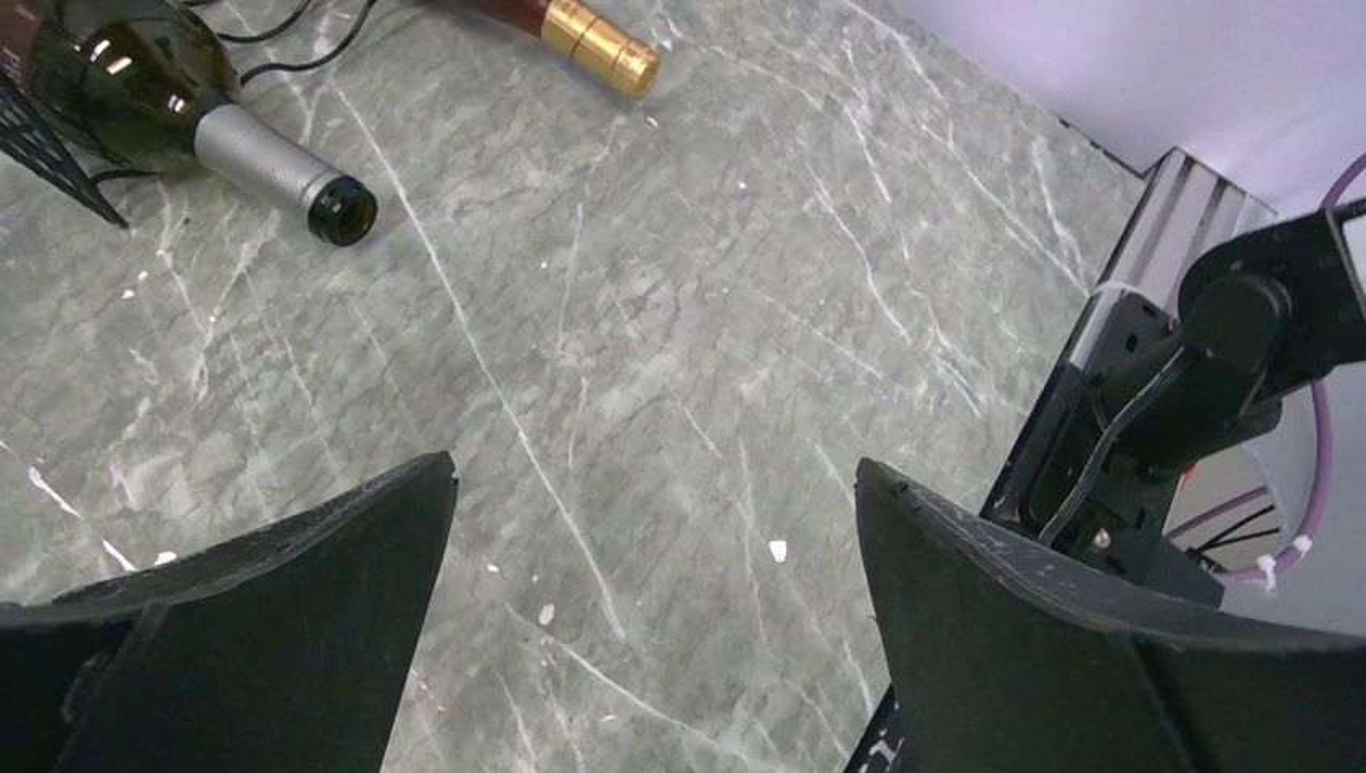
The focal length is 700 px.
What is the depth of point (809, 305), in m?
0.39
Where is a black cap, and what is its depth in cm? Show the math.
Pixel: (343, 210)
Edge pixels: (318, 237), (366, 189)
Size in pixels = √((366 - 318)² + (237 - 189)²) = 68 px
True size ≈ 2.7 cm
Depth = focal length · true size / size in pixels = 700 · 2.7 / 68 = 27.8 cm
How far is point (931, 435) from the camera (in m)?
0.37
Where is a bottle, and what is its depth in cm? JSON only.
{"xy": [116, 63], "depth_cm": 26.8}
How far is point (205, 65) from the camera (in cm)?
28.7
